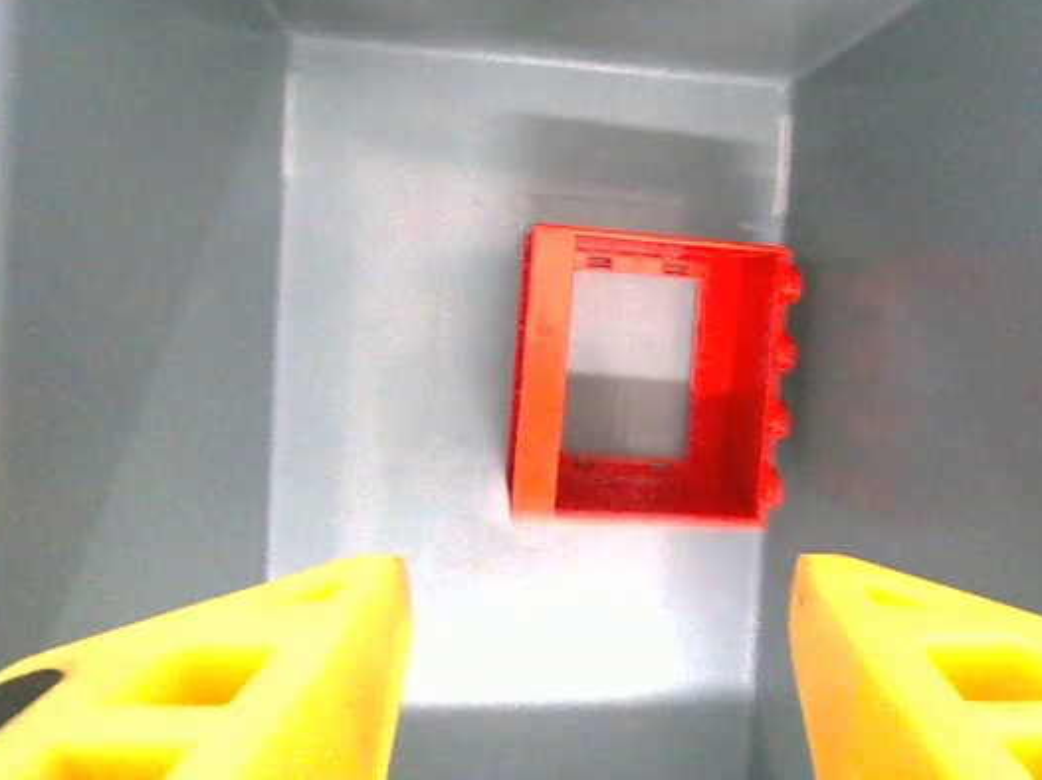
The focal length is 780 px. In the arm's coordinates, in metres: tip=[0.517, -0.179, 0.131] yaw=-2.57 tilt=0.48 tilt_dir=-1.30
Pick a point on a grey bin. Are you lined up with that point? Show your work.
Grey bin: pixel (145, 327)
Going straight down, the gripper lands at: (544, 472)
Offset right in the picture ~ -0.065 m
Offset up in the picture ~ 0.032 m
Picture right, in the arm's axes = (cos(yaw), sin(yaw)) = (cos(-2.57), sin(-2.57)) = (-0.841, -0.541)
Picture up, in the arm's axes = (-sin(yaw), cos(yaw)) = (0.541, -0.841)
Move = offset right * picture right + offset up * picture up = -0.065 * (-0.841, -0.541) + 0.032 * (0.541, -0.841) = (0.072, 0.008) m
Target = tip + move = (0.517, -0.179) + (0.072, 0.008) = (0.589, -0.171) m
Distance to move = sqrt(0.072**2 + 0.008**2) = 0.072 m
Lined up (within 0.02 m)? 0.072 >= 0.02, so no
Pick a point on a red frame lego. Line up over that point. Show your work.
Red frame lego: pixel (541, 404)
Going straight down, the gripper lands at: (544, 472)
Offset right in the picture ~ -0.001 m
Offset up in the picture ~ 0.015 m
Picture right, in the arm's axes = (cos(yaw), sin(yaw)) = (cos(-2.57), sin(-2.57)) = (-0.841, -0.541)
Picture up, in the arm's axes = (-sin(yaw), cos(yaw)) = (0.541, -0.841)
Move = offset right * picture right + offset up * picture up = -0.001 * (-0.841, -0.541) + 0.015 * (0.541, -0.841) = (0.009, -0.012) m
Target = tip + move = (0.517, -0.179) + (0.009, -0.012) = (0.526, -0.191) m
Distance to move = sqrt(0.009**2 + (-0.012)**2) = 0.015 m
Lined up to begin with (within 0.02 m)? 0.015 < 0.02, so yes
